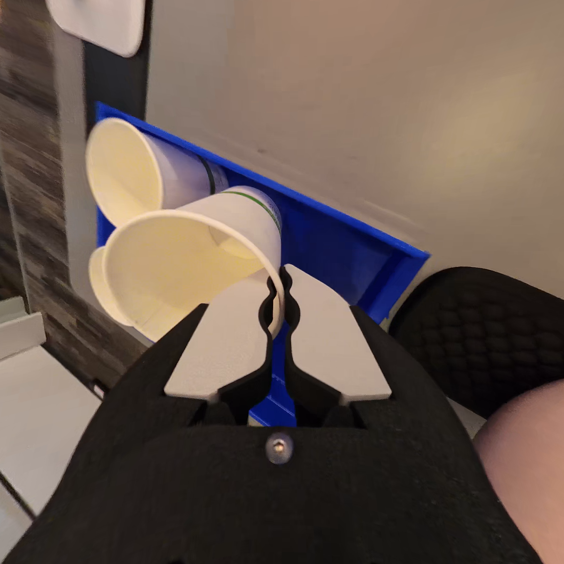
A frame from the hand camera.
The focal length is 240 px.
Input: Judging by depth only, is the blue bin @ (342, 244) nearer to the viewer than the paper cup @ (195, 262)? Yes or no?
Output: No
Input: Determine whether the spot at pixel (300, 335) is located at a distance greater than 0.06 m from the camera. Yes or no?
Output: Yes
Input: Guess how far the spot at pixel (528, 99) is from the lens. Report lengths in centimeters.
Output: About 16.9 cm.
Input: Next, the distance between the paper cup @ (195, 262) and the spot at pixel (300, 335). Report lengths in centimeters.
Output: Straight line: 10.9 cm.
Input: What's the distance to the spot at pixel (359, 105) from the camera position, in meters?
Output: 0.210 m from the camera.
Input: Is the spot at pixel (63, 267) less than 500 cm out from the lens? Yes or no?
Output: Yes
